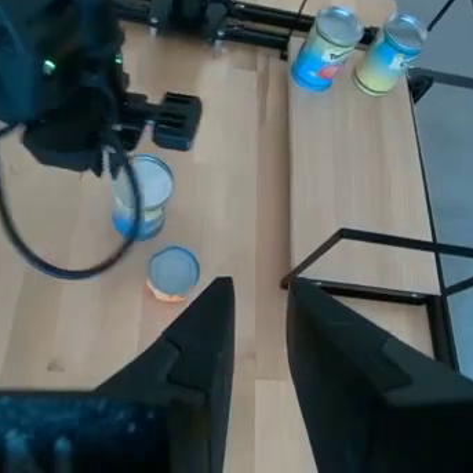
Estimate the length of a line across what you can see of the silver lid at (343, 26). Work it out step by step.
Physical size ≈ 6.5 cm
Edge pixels: (319, 14), (362, 36)
Size in pixels = sqrt((362 - 319)^2 + (36 - 14)^2) = 48 px
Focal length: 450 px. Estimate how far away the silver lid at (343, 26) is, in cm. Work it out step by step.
Depth = focal length * physical size / size in pixels = 450 * 6.5 / 48 = 60.9 cm
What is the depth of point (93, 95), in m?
0.325
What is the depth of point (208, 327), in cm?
7.5
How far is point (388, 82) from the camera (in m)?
0.658
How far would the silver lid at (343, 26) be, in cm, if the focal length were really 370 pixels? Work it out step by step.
Depth = focal length * physical size / size in pixels = 370 * 6.5 / 48 = 50.1 cm
